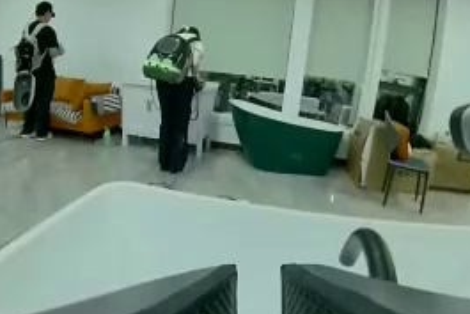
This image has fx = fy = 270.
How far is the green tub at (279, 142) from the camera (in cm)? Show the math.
Physical size ≈ 102.9 cm
Edge pixels: (236, 131), (334, 157)
Size in pixels = sqrt((334 - 236)^2 + (157 - 131)^2) = 101 px
Depth = focal length * physical size / size in pixels = 270 * 102.9 / 101 = 275.1 cm
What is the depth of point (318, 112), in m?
3.307
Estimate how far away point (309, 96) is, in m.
3.262
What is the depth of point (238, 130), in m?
2.653
